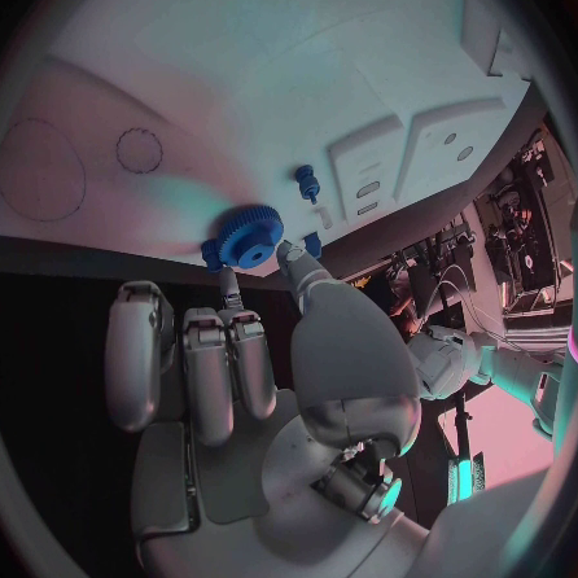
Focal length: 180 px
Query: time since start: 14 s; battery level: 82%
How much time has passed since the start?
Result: 14 s
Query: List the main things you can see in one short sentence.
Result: I can see a grey robot hand, blue plastic parts, a pale tabletop with circles drawn on it, white trays, and cables and equipment in the background.
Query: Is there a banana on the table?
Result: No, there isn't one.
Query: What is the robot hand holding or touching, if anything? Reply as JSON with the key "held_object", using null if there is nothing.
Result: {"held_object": "blue gear"}
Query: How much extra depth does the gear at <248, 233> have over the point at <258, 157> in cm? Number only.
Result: 4.5
